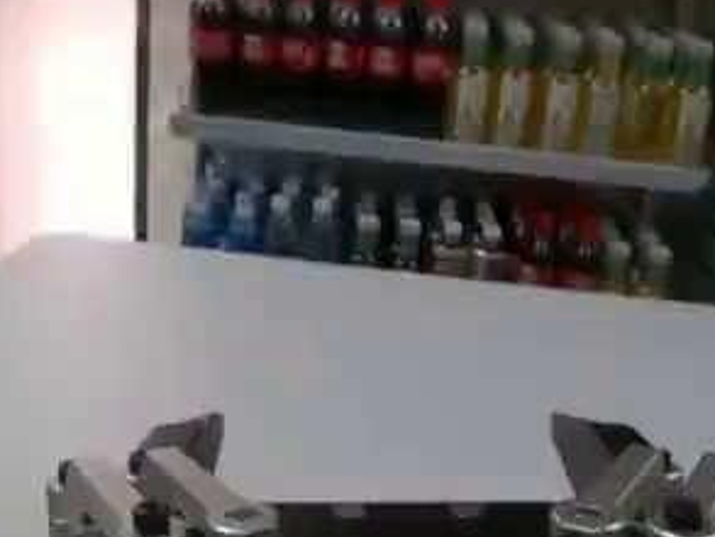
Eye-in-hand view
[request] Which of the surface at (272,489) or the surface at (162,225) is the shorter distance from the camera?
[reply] surface at (272,489)
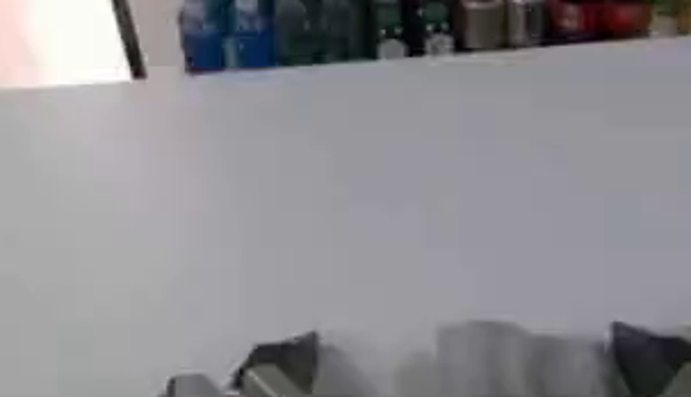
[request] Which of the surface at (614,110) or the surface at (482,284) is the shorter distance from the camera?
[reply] surface at (482,284)
